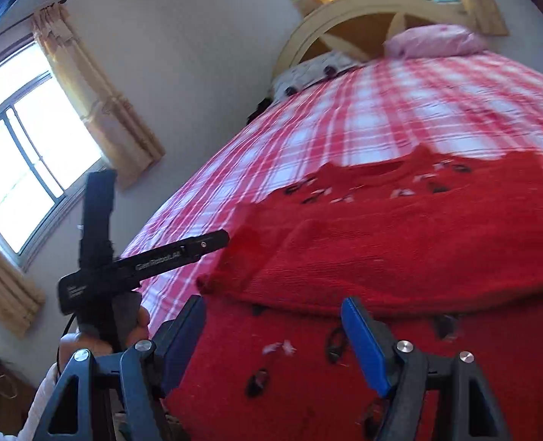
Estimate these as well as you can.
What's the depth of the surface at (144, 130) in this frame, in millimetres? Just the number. 1336
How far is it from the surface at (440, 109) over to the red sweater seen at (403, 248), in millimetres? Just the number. 386
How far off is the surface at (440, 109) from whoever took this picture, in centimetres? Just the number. 34.4
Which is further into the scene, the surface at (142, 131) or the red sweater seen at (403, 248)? surface at (142, 131)
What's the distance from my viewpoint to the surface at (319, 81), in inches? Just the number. 46.3
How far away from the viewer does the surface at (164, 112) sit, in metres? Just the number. 1.521
